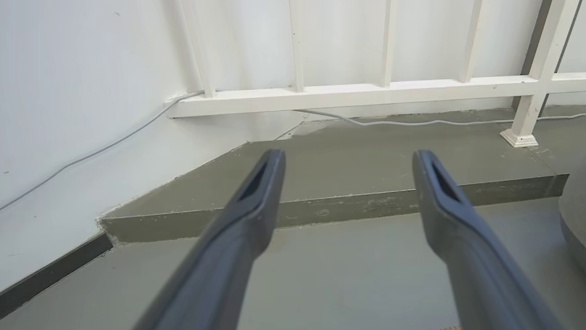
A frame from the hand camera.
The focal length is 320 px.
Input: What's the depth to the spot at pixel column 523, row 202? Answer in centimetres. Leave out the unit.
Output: 71.0
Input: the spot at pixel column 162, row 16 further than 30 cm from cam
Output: yes
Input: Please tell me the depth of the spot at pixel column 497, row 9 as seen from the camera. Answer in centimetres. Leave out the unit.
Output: 78.2
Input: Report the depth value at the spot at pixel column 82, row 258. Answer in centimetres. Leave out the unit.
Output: 70.3
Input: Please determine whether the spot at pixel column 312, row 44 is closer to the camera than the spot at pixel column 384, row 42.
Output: no
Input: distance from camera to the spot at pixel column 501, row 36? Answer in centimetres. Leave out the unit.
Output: 83.7
